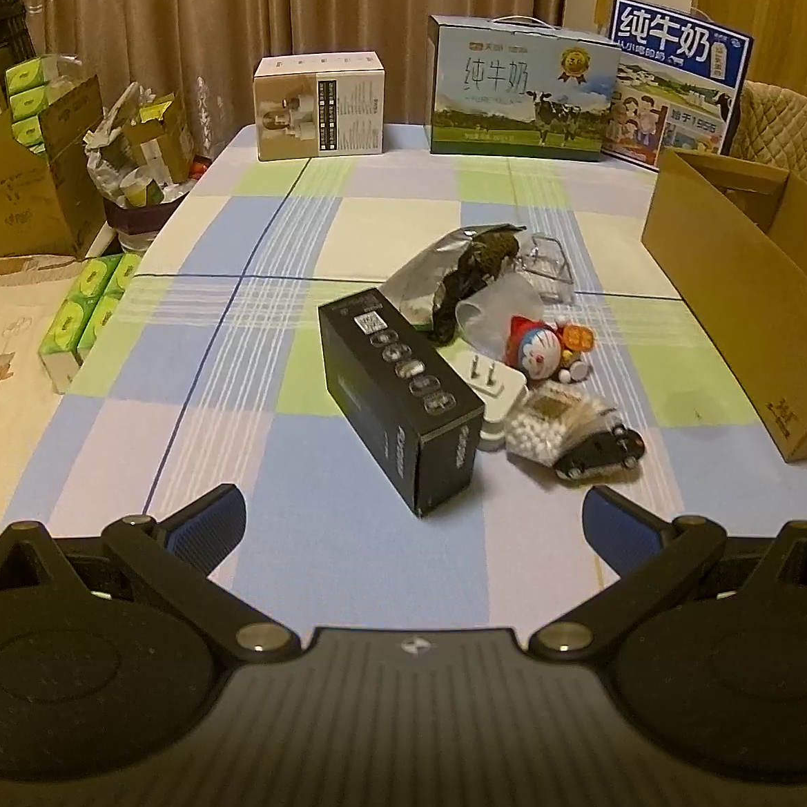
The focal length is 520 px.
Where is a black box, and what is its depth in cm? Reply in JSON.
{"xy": [401, 403], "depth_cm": 27.4}
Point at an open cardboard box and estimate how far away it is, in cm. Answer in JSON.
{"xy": [794, 313], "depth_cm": 32.3}
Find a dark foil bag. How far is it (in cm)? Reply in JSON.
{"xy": [463, 265], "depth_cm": 43.2}
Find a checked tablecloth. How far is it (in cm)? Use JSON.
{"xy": [290, 258], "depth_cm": 50.9}
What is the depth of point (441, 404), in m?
0.27
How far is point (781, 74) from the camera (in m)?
0.67
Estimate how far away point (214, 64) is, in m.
1.36
